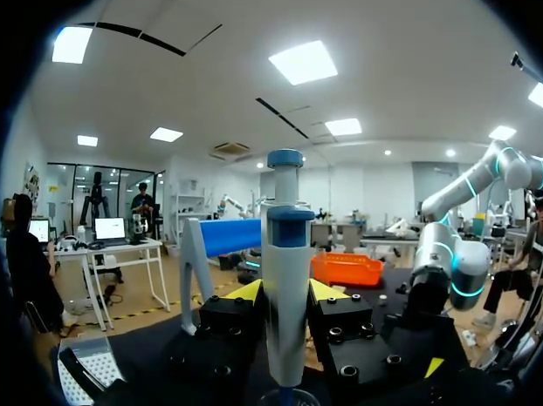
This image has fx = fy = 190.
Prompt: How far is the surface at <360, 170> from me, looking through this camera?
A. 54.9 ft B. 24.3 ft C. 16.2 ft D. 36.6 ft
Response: C

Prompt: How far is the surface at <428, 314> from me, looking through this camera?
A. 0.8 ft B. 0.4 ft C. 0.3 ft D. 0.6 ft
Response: D

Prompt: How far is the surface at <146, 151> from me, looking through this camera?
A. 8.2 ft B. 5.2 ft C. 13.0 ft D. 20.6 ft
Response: C

